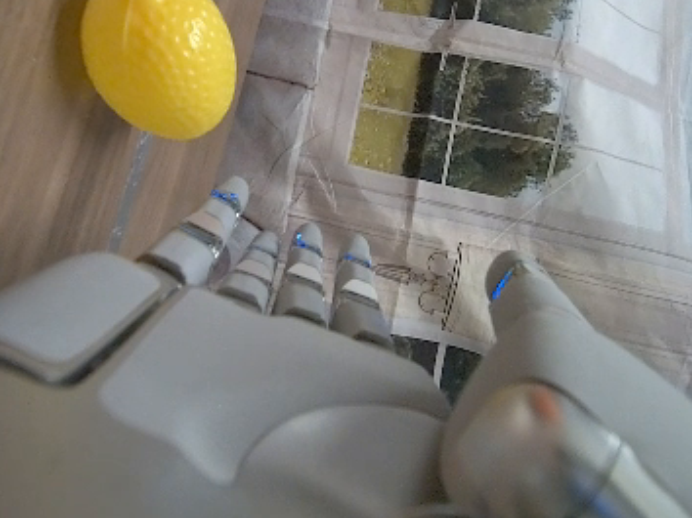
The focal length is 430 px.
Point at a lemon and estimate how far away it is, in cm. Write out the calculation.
Location: (157, 49)
Edges: (107, 105), (212, 0)
Span in the image = sqrt((212 - 107)**2 + (105 - 0)**2) = 148 px
Actual span ~ 5.6 cm
Distance from the camera = focal length * actual span / span in the image = 430 * 5.6 / 148 = 16.3 cm
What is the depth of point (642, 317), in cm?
53.3
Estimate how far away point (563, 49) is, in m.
0.53
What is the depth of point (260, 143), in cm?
54.1
